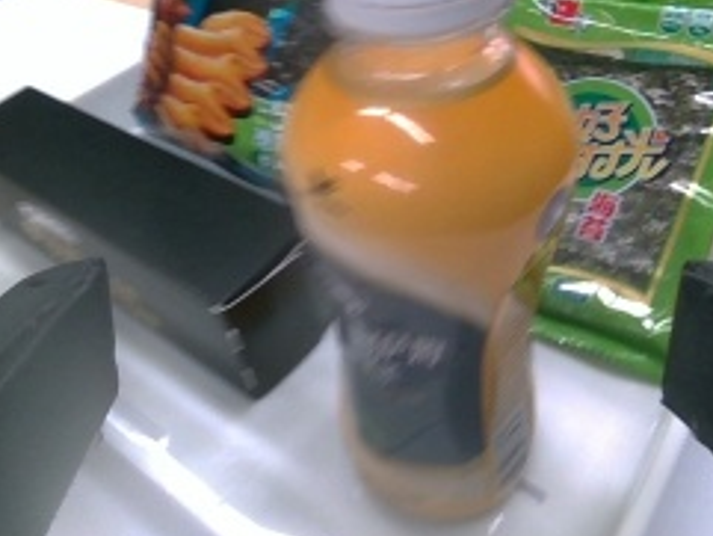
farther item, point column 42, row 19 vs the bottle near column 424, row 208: point column 42, row 19
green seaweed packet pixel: column 652, row 125
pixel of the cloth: not in frame
